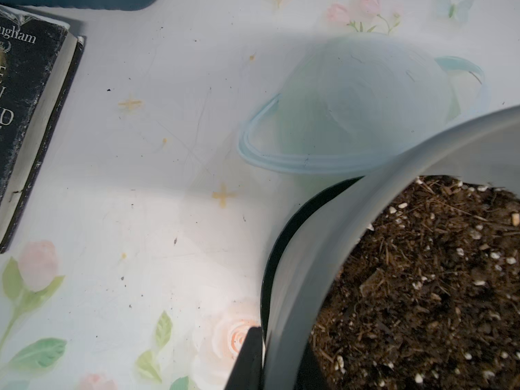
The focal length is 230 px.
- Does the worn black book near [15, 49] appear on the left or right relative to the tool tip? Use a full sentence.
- Horizontally, the worn black book near [15, 49] is offset from the gripper to the left.
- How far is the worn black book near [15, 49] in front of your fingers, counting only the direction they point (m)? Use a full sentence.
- Only counting the approach direction, the worn black book near [15, 49] is forward of the fingertip plane by 0.198 m.
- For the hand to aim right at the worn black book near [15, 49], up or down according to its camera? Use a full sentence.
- In the camera picture, the vertical way to aim at the worn black book near [15, 49] is up.
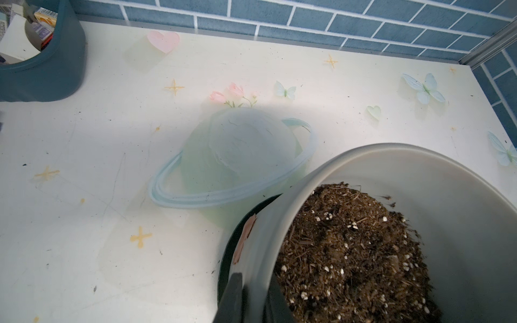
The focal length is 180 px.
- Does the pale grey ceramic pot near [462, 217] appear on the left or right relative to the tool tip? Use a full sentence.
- Horizontally, the pale grey ceramic pot near [462, 217] is offset from the gripper to the right.
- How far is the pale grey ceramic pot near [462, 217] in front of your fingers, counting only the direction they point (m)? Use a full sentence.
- Only counting the approach direction, the pale grey ceramic pot near [462, 217] is forward of the fingertip plane by 0.043 m.
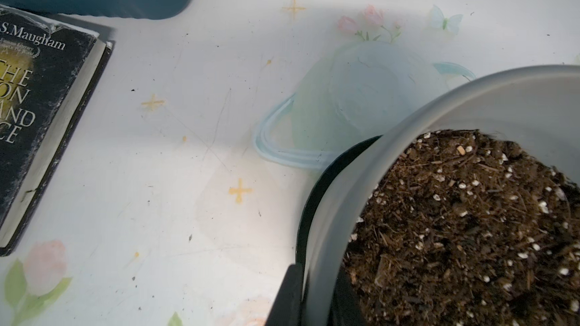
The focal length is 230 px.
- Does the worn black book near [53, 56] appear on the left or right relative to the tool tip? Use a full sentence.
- Horizontally, the worn black book near [53, 56] is offset from the gripper to the left.
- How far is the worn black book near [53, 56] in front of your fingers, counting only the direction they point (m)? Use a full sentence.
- Only counting the approach direction, the worn black book near [53, 56] is forward of the fingertip plane by 0.182 m.
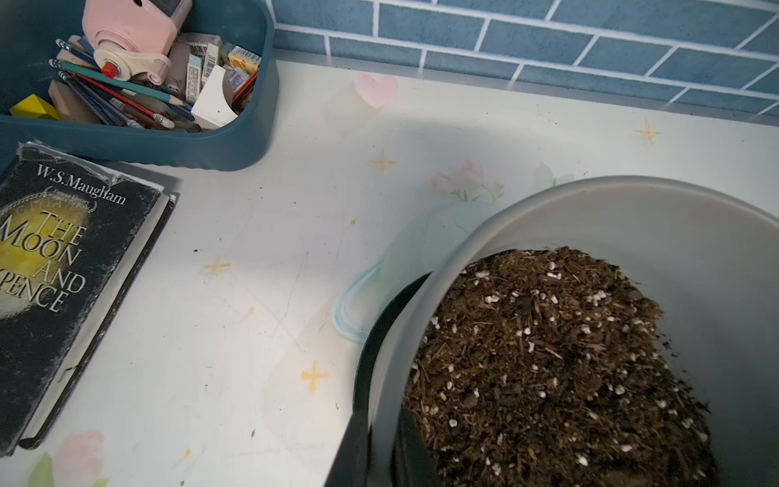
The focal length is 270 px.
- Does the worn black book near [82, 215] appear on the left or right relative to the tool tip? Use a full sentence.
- Horizontally, the worn black book near [82, 215] is offset from the gripper to the left.
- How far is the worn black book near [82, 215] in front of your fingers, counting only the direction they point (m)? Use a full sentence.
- Only counting the approach direction, the worn black book near [82, 215] is forward of the fingertip plane by 0.175 m.
